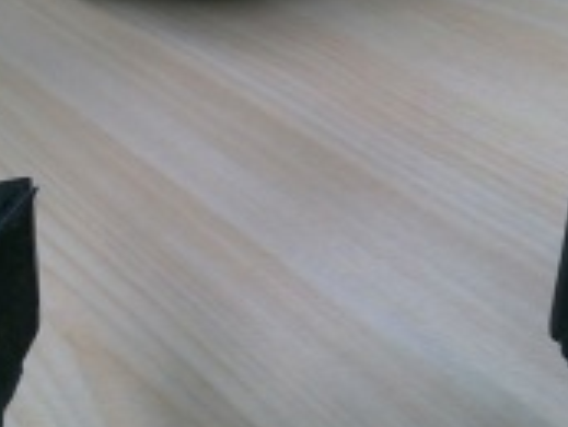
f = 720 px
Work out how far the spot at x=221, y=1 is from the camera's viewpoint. 19.5 cm from the camera.
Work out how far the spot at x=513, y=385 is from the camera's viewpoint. 12.5 cm from the camera.
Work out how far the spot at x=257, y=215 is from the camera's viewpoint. 15.3 cm from the camera.
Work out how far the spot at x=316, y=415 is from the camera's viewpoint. 12.7 cm from the camera.
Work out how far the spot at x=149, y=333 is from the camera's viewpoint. 14.1 cm from the camera.
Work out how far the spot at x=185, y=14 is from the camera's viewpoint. 19.4 cm from the camera.
